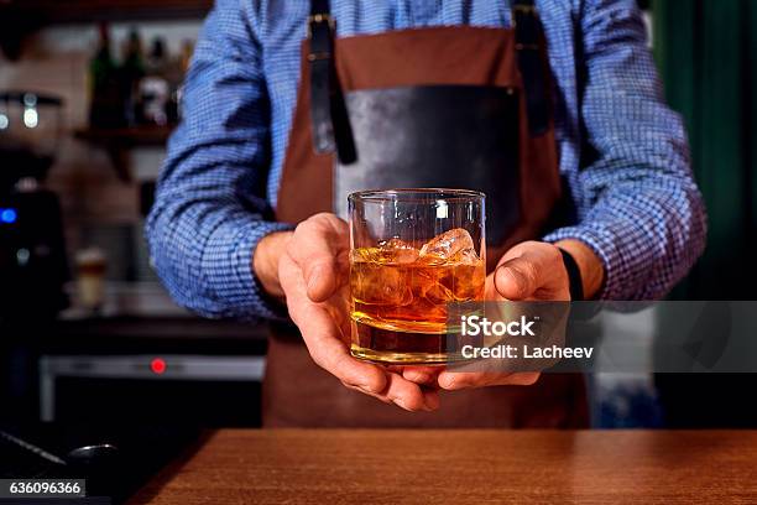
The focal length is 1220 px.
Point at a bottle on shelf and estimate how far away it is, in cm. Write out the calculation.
Position in the image: (104, 86)
Endpoints: (102, 24), (106, 126)
Size in pixels = √((106 − 102)² + (126 − 24)²) = 102 px
True size ≈ 29.0 cm
Depth = focal length × true size ÷ size in pixels = 1220 × 29.0 ÷ 102 = 346.9 cm
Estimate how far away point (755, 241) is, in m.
2.625
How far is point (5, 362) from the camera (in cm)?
291.3
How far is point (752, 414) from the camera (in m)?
2.564
